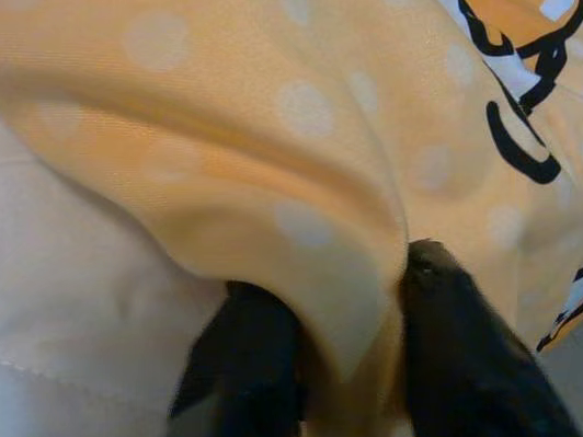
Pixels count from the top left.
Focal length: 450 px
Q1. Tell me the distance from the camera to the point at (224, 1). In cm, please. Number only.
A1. 7.6

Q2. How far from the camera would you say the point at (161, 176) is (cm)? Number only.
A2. 7.7

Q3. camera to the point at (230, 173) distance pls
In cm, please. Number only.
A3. 7.4

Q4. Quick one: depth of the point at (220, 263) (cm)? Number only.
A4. 7.7

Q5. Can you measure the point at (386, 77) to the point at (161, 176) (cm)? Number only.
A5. 5.8

